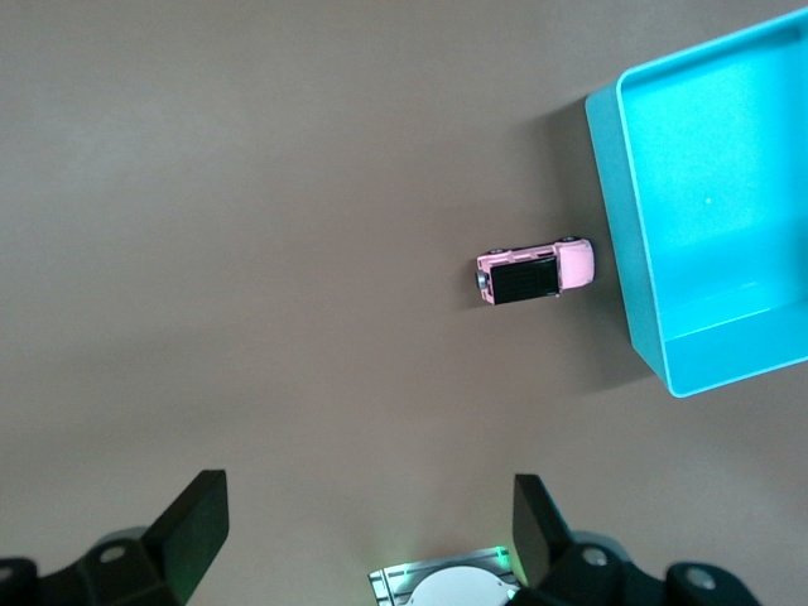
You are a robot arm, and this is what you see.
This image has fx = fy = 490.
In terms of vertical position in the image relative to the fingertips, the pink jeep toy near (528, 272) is further up.
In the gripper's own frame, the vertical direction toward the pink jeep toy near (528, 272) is up.
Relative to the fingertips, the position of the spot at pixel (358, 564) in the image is lower.
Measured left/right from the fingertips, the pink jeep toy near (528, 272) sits 14.3 centimetres to the right.
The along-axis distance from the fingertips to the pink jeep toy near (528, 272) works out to 36.4 centimetres.
